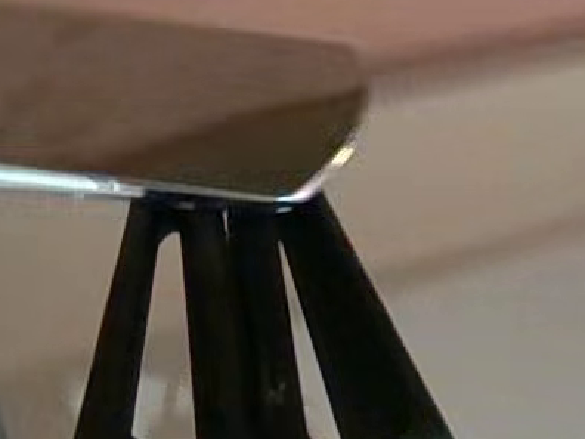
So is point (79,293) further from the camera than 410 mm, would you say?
No.
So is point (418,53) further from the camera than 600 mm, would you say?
No.
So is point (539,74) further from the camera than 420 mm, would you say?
No.
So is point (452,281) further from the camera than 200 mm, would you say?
Yes.
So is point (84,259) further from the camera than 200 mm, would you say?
Yes.
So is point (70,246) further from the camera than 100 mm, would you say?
Yes.
